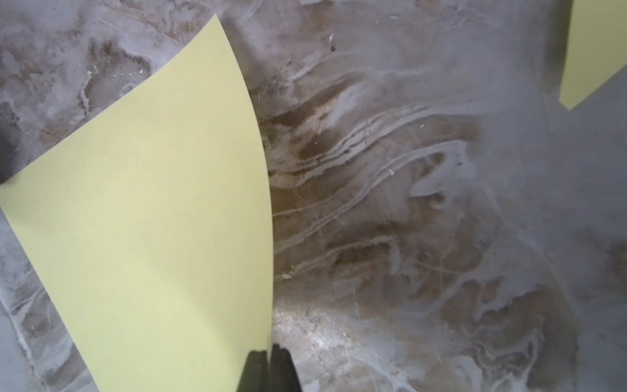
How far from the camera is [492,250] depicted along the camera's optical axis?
15.1cm

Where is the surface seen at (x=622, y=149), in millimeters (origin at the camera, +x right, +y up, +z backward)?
(126, 18, -149)

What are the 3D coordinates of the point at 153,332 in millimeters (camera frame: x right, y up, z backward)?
(-80, -63, -147)

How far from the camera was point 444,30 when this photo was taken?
143mm

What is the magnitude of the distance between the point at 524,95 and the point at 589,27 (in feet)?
0.09

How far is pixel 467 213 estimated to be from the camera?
5.89 inches

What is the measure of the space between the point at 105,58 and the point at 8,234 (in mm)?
100

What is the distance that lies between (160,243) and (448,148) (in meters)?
0.14

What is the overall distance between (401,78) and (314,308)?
105 millimetres

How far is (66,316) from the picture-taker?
0.487 feet

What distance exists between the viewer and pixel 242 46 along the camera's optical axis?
0.14 meters

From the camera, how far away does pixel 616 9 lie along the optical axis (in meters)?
0.13

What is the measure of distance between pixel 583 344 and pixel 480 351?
0.04 metres

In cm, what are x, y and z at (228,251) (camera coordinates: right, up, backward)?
(-4.0, -2.4, -14.3)

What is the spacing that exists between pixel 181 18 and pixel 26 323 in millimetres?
167

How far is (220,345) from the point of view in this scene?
147mm

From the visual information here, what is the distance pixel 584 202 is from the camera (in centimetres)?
15.1

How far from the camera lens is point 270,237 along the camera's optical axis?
5.72 inches
